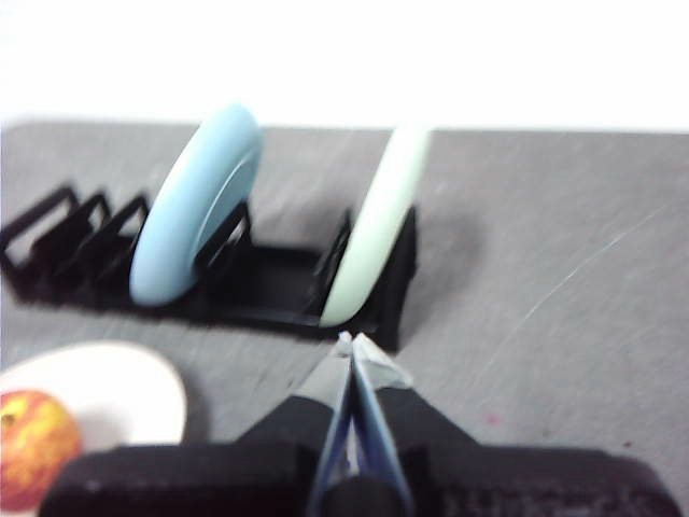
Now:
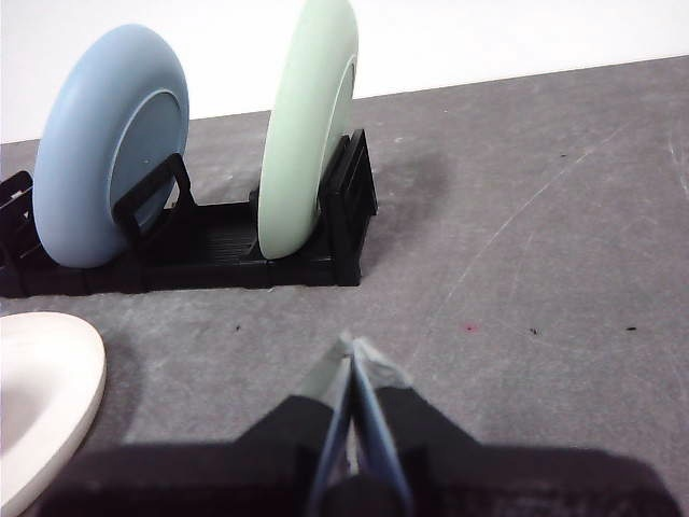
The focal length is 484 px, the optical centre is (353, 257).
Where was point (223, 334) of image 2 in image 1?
[278, 388]
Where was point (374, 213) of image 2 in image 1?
[413, 277]
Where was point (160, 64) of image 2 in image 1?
[245, 138]
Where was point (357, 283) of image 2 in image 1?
[395, 353]
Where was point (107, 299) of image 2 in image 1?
[174, 333]
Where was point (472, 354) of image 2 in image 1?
hidden
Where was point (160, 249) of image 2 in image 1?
[223, 289]
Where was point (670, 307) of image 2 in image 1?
[666, 427]
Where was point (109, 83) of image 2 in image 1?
[207, 170]
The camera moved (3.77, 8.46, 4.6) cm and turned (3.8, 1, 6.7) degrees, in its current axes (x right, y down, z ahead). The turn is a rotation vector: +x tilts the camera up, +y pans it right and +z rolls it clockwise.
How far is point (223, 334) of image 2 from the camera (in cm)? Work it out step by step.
Match in image 1: (278, 388)
Lens distortion: small
With the camera's turn undone = (278, 388) rotated by (-3.8, -1, -6.7) degrees = (286, 432)
Parallax in y = 432 − 334 = 98 px
Pixels from centre = 432 − 257 = 175 px
Depth = (focal length × move down − pixels from centre × move ahead) ÷ parallax = (484 × 8.46 − 175 × 4.6) ÷ 98 = (4094.64 − 805) ÷ 98 = 3289.64 ÷ 98 = 33.6 cm
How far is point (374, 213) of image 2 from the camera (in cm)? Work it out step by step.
Match in image 1: (413, 277)
Lens distortion: small
With the camera's turn undone = (413, 277) rotated by (-3.8, -1, -6.7) degrees = (409, 302)
Parallax in y = 302 − 213 = 89 px
Pixels from centre = 302 − 257 = 45 px
Depth = (focal length × move down − pixels from centre × move ahead) ÷ parallax = (484 × 8.46 − 45 × 4.6) ÷ 89 = (4094.64 − 207) ÷ 89 = 3887.64 ÷ 89 = 43.7 cm
